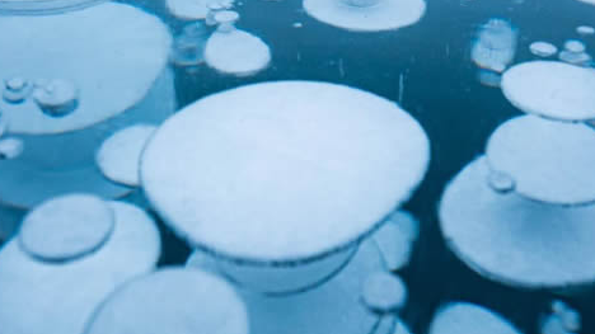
measured depth of the underwater ice disc at (284, 169): 925 mm
measured depth of the stacked ice bubble column at (48, 53): 1462 mm
measured depth of pixel (501, 252): 945 mm
measured depth of pixel (362, 293): 886 mm
measured depth of pixel (3, 283): 905 mm
measured depth of pixel (483, 324): 861 mm
true distance the stacked ice bubble column at (48, 53) to the underwater ice disc at (284, 169): 774 mm
spatial distance pixel (3, 283) to pixel (362, 293): 478 mm
